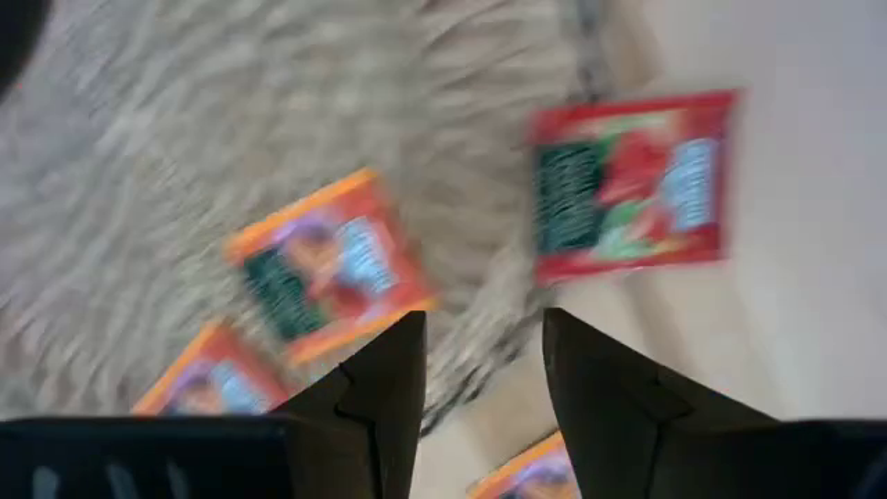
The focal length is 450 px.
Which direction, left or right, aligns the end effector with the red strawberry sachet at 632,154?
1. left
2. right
2.
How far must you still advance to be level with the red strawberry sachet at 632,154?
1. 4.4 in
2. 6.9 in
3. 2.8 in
3.
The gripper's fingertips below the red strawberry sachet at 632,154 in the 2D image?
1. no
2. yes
2.
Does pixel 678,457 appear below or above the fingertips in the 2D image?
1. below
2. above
1.
